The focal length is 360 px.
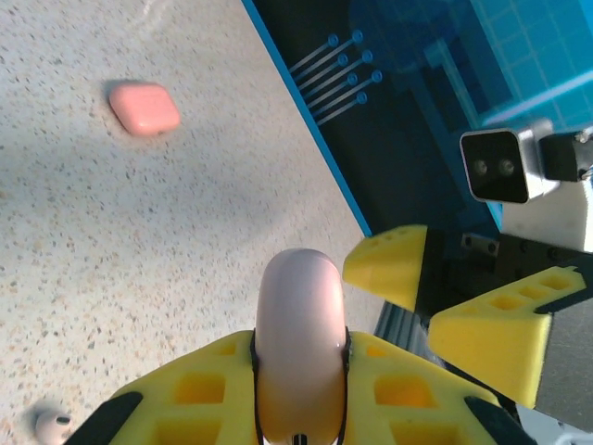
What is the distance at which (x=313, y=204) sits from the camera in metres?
0.529

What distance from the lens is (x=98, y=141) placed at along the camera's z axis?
0.271 meters

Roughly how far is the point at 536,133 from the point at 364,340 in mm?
157

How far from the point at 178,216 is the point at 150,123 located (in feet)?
0.260

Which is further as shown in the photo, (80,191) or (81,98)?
(81,98)

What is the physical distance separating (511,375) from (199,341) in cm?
21.7

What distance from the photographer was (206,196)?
1.135 ft

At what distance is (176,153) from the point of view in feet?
1.098

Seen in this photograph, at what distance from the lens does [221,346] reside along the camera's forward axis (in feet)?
0.261

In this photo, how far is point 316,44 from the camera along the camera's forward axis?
25.09 inches

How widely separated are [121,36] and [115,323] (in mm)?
263

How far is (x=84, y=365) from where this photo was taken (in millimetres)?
207

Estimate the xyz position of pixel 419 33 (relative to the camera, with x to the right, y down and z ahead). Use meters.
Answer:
(0.196, -0.300, 0.571)

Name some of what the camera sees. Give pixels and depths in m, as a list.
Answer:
- coral case [144, 106]: 0.292 m
- pale pink charging case [298, 335]: 0.072 m

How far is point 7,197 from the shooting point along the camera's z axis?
0.679 ft

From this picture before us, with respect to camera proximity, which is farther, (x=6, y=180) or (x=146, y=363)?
(x=146, y=363)

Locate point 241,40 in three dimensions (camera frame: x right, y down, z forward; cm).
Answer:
(-8.2, -27.2, 53.7)

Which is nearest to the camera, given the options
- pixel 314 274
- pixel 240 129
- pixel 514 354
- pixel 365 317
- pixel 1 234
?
pixel 314 274
